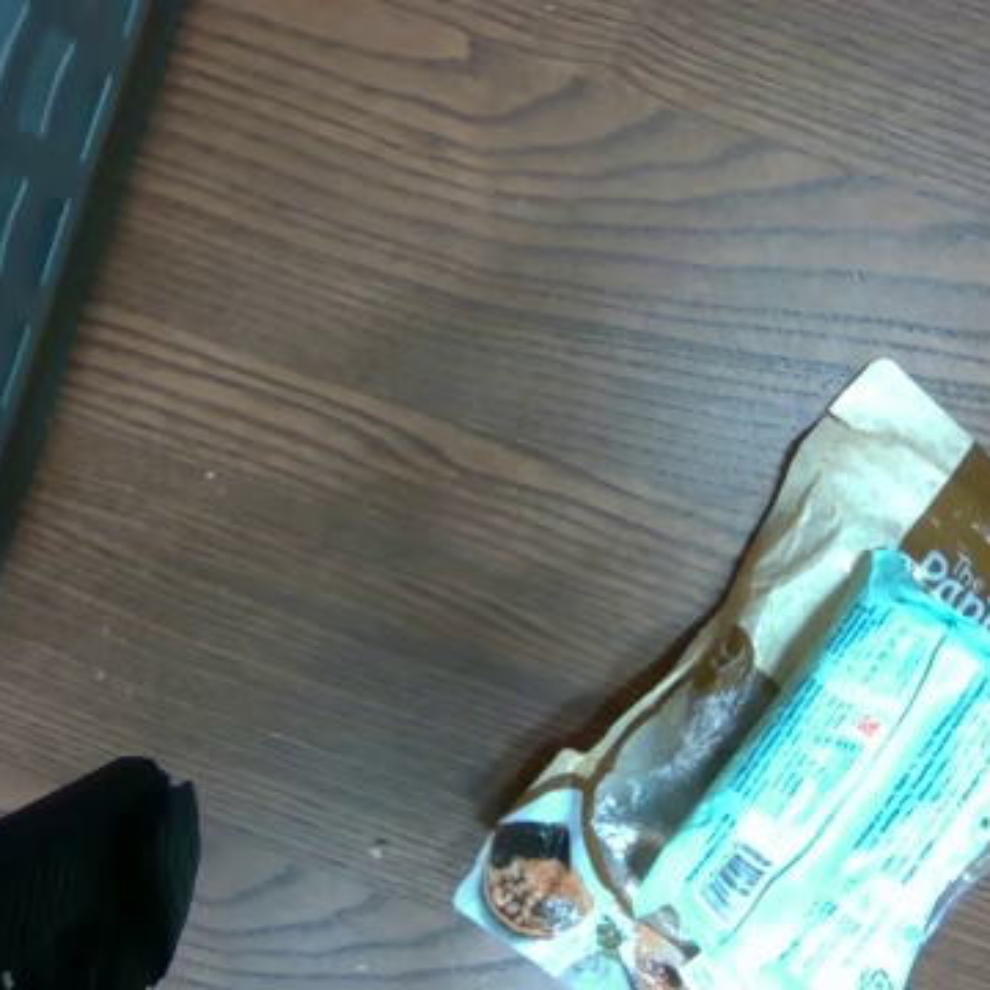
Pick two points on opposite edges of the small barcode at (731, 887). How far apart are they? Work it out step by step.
Physical span ≈ 2.1 cm
Edge pixels: (714, 911), (756, 853)
Span in the image = √((756 - 714)² + (911 - 853)²) = 72 px
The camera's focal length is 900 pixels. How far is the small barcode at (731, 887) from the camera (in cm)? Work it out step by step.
Distance = focal length · physical span / span in the image = 900 · 2.1 / 72 = 26.2 cm
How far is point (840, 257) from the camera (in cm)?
29.6
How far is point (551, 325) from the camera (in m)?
0.297
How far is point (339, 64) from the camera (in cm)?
29.1
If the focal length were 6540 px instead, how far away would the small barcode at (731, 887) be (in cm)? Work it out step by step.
Distance = focal length · physical span / span in the image = 6540 · 2.1 / 72 = 190.8 cm
